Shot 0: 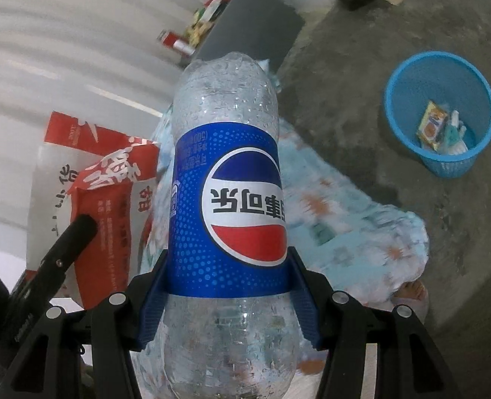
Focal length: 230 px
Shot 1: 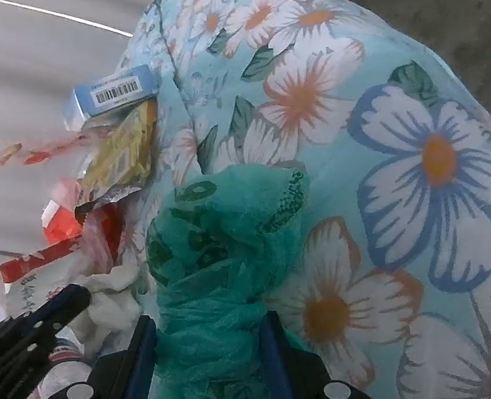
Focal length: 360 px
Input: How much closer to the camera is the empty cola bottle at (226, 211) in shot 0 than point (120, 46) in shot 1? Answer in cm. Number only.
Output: 94.0
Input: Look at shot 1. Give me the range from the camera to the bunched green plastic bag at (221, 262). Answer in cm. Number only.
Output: 11.4
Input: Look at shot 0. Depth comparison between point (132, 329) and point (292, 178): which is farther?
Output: point (292, 178)
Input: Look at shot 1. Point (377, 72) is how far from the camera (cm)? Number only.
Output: 13.2
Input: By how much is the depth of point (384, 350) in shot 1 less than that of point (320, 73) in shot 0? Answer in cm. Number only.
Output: 73.0
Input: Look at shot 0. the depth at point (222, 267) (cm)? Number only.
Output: 10.0
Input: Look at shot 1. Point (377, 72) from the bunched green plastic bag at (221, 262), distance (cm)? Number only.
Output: 9.7
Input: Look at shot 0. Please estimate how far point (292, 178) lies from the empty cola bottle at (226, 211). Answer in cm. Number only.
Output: 14.2
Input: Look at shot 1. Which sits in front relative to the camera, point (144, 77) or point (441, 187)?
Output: point (441, 187)
